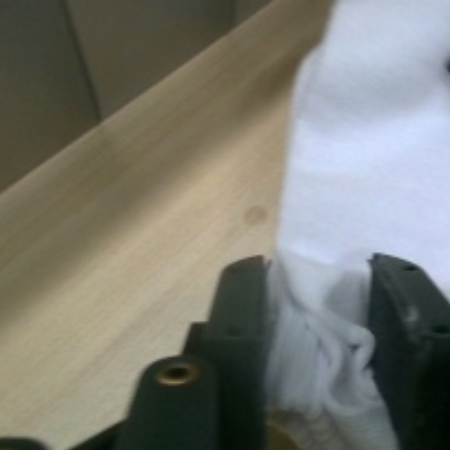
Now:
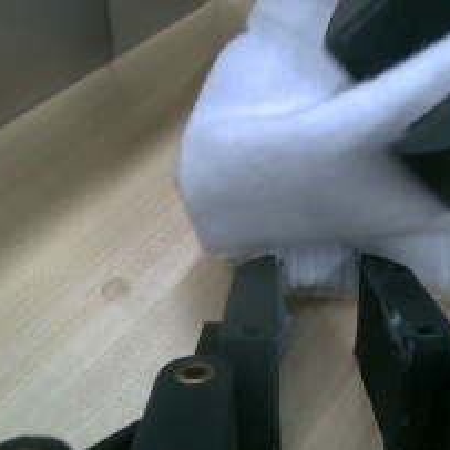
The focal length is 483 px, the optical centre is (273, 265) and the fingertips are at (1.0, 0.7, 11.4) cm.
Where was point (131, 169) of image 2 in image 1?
[258, 120]
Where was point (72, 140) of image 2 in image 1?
[205, 98]
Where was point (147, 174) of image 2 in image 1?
[272, 123]
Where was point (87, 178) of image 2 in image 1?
[222, 128]
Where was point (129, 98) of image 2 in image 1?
[250, 60]
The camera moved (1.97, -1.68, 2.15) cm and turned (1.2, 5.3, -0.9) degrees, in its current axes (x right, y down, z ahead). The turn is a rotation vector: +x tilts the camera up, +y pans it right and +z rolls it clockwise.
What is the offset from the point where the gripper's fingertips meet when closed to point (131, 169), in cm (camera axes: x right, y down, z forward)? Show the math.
Match in image 1: (258, 120)
Lens distortion: small
Without the rotation = (258, 120) rotated by (-1.2, -5.3, 0.9) degrees = (215, 129)
Shift in x = 215 - 131 = 84 px
Pixels from centre = 215 - 273 = -58 px
Depth = (focal length * move right - pixels from centre * move ahead) / shift = (483 * 1.97 - (-58) * 2.15) / 84 = (951.51 - (-124.7)) / 84 = 1076.21 / 84 = 12.8 cm
Right of the camera = (x - centre x) * depth / focal length = (131 - 273) * 12.8 / 483 = -3.8 cm
Down from the camera = (y - centre y) * depth / focal length = (169 - 265) * 12.8 / 483 = -2.5 cm
Offset = (right, down, depth) - fingertips = (-3.8, -2.5, 12.8) - (1.0, 0.7, 11.4) = (-4.8, -3.2, 1.4) cm
Between the fingers? no
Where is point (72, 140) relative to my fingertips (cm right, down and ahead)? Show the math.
Match in image 1: (205, 98)
Lens distortion: small
Without the rotation = (205, 98) rotated by (-1.2, -5.3, 0.9) degrees = (162, 105)
Shift in x = 162 - 72 = 90 px
Pixels from centre = 162 - 273 = -111 px
Depth = (focal length * move right - pixels from centre * move ahead) / shift = (483 * 1.97 - (-111) * 2.15) / 90 = (951.51 - (-238.65)) / 90 = 1190.16 / 90 = 13.2 cm
Right of the camera = (x - centre x) * depth / focal length = (72 - 273) * 13.2 / 483 = -5.5 cm
Down from the camera = (y - centre y) * depth / focal length = (140 - 265) * 13.2 / 483 = -3.4 cm
Offset = (right, down, depth) - fingertips = (-5.5, -3.4, 13.2) - (1.0, 0.7, 11.4) = (-6.5, -4.1, 1.8) cm
Between the fingers? no
